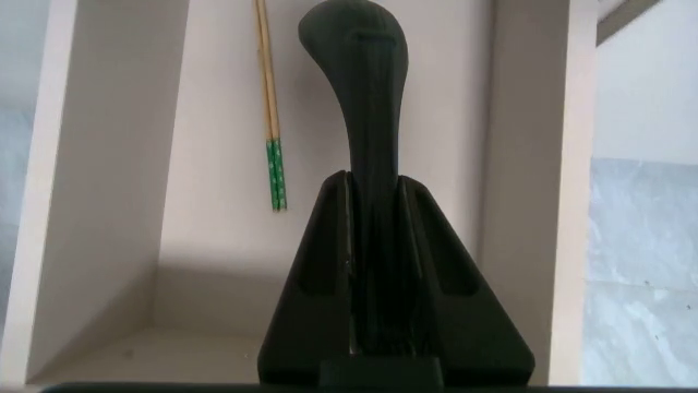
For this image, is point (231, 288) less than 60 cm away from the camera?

yes

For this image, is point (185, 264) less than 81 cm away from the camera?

yes

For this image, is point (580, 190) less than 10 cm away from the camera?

no

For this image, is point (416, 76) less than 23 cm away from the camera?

no

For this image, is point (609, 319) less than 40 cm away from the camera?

no

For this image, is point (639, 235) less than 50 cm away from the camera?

no

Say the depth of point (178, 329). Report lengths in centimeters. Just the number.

35.4

